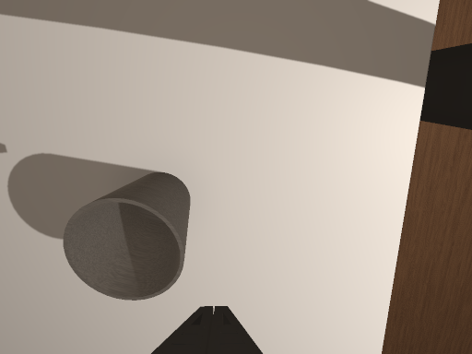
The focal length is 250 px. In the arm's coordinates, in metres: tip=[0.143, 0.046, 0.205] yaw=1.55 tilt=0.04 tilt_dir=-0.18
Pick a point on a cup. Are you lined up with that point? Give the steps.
Cup: at (131, 238)
Where the gripper would land: (231, 162)
Gap right in the image ≈ -0.101 m
Gap up in the image ≈ -0.065 m
Image right, in the arm's axes = (cos(yaw), sin(yaw)) = (cos(1.55), sin(1.55)) = (0.021, 1.000)
Image up, in the arm's axes = (-sin(yaw), cos(yaw)) = (-1.000, 0.021)
Move = gap right × image right + gap up × image up = -0.101 × (0.021, 1.000) + (-0.065) × (-1.000, 0.021) = (0.063, -0.102) m
Target = tip + move = (0.143, 0.046) + (0.063, -0.102) = (0.206, -0.056) m
Distance to move = √(0.063² + (-0.102)²) = 0.120 m
Lined up (within 0.02 m)? 0.120 ≥ 0.02, so no
